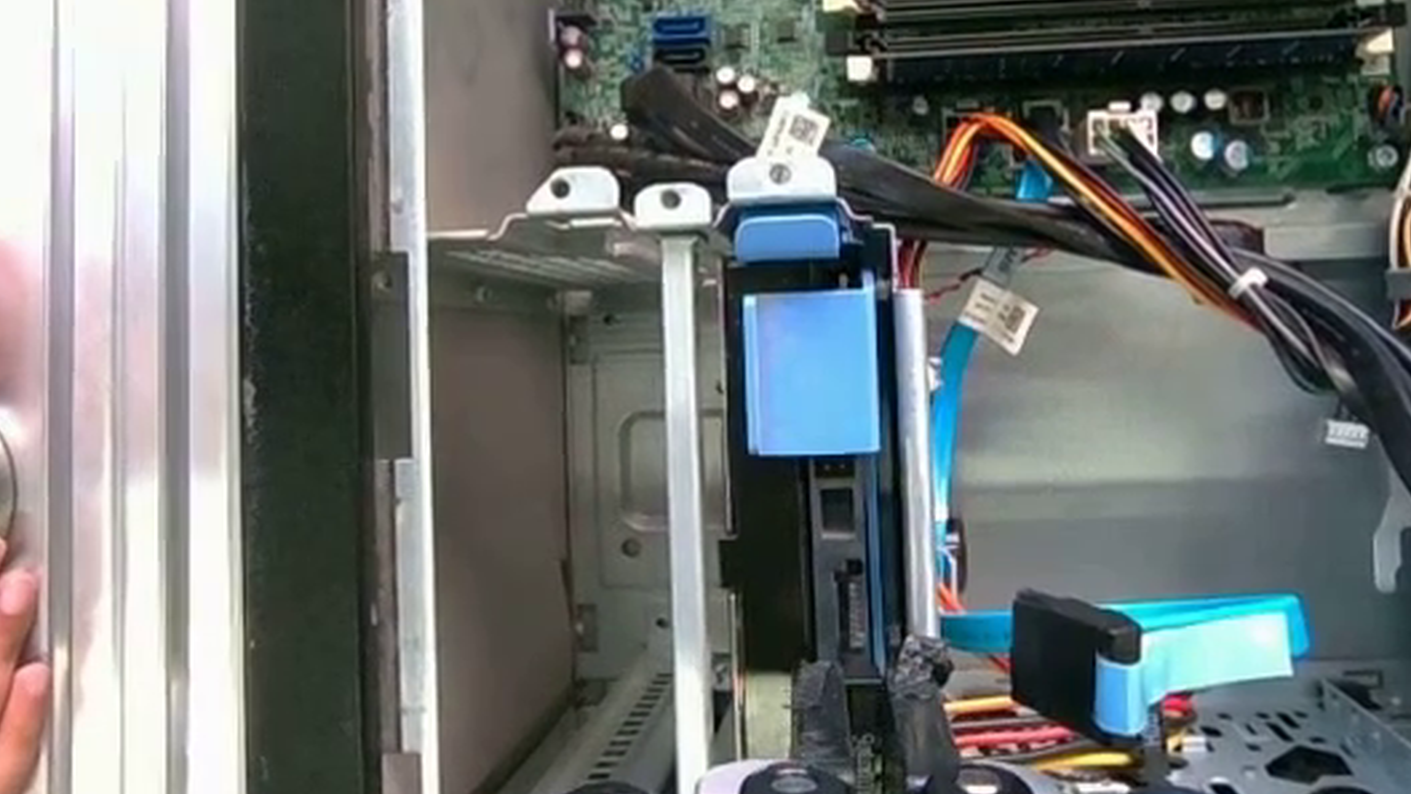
**Looking at the picture, what's the actual width of the blue plastic latch at x=811, y=343? A rough figure will do.**
2 cm

